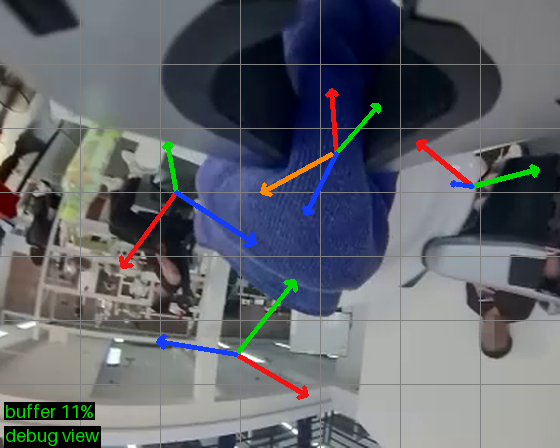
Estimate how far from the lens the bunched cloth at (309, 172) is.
9 cm.

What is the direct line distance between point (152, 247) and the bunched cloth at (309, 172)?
212 cm.

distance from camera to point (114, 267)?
265 cm.

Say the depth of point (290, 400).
309 cm.

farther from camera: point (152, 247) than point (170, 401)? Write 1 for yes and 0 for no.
0

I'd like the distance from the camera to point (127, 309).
256 cm.

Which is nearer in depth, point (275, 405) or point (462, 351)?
Point (462, 351).

